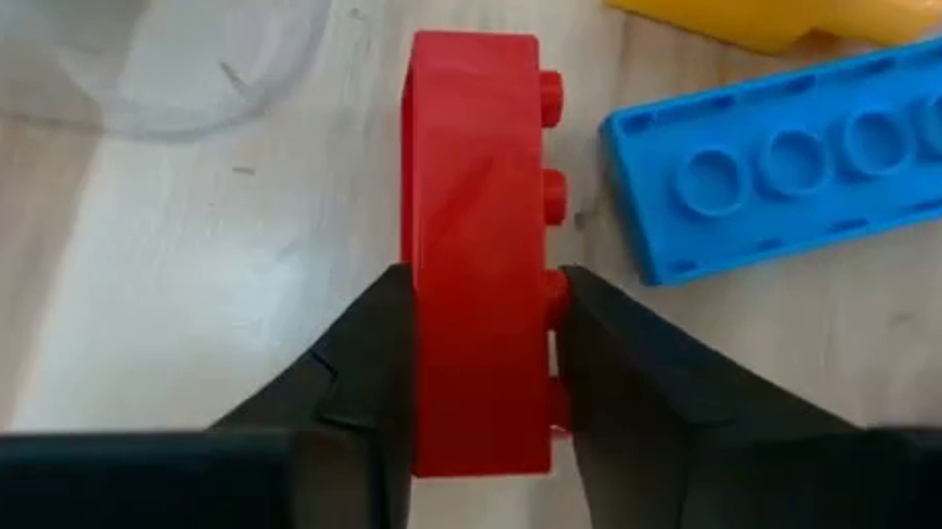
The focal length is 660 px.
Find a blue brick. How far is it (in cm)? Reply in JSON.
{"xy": [790, 161], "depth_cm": 11.5}
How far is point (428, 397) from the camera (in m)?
0.088
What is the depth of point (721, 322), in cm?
12.1
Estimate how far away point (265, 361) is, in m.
0.118
